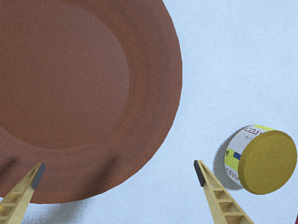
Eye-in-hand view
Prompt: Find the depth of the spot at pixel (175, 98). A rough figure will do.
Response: About 22 centimetres.

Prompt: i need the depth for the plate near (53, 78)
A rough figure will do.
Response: About 20 centimetres.

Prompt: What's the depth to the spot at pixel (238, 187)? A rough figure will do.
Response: About 30 centimetres.

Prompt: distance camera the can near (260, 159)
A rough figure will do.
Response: About 25 centimetres.

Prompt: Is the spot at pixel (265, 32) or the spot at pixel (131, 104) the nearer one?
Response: The spot at pixel (131, 104).

